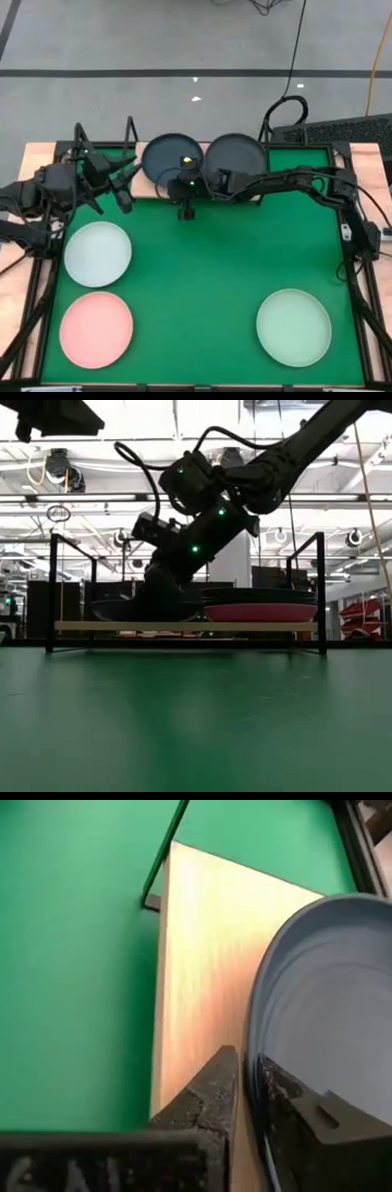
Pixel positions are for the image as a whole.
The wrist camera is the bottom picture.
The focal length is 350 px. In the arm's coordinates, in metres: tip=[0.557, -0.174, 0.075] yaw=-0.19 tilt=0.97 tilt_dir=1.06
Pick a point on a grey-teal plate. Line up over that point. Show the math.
Grey-teal plate: pixel (391, 1019)
Going straight down, the gripper lands at: (169, 1105)
Error right in the picture ~ 0.090 m
Error up in the picture ~ 0.038 m
Picture right, in the arm's axes = (cos(yaw), sin(yaw)) = (cos(-0.19), sin(-0.19)) = (0.982, -0.189)
Picture up, in the arm's axes = (-sin(yaw), cos(yaw)) = (0.189, 0.982)
Move = error right * picture right + error up * picture up = 0.090 * (0.982, -0.189) + 0.038 * (0.189, 0.982) = (0.096, 0.020) m
New position = tip + move = (0.557, -0.174) + (0.096, 0.020) = (0.653, -0.154) m
Length of the move = sqrt(0.096**2 + 0.020**2) = 0.098 m
Already lined up (within 0.02 m)? 0.098 >= 0.02, so no
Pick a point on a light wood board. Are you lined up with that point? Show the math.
Light wood board: pixel (201, 963)
Going straight down, the gripper lands at: (169, 1105)
Error right in the picture ~ -0.005 m (measured parallel to the ground, though from here the point appears right of the landing spot)
Error up in the picture ~ 0.048 m
Picture right, in the arm's axes = (cos(yaw), sin(yaw)) = (cos(-0.19), sin(-0.19)) = (0.982, -0.189)
Picture up, in the arm's axes = (-sin(yaw), cos(yaw)) = (0.189, 0.982)
Move = error right * picture right + error up * picture up = -0.005 * (0.982, -0.189) + 0.048 * (0.189, 0.982) = (0.004, 0.048) m
New position = tip + move = (0.557, -0.174) + (0.004, 0.048) = (0.561, -0.126) m
Length of the move = sqrt(0.004**2 + 0.048**2) = 0.048 m
Lined up (within 0.02 m)? 0.048 >= 0.02, so no
